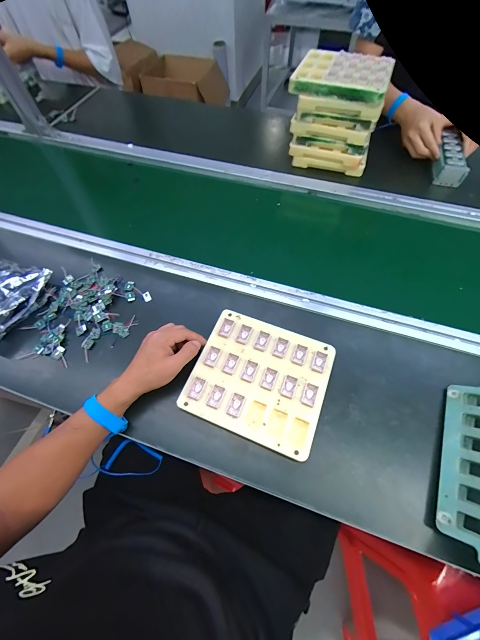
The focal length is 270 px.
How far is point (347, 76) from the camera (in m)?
0.586
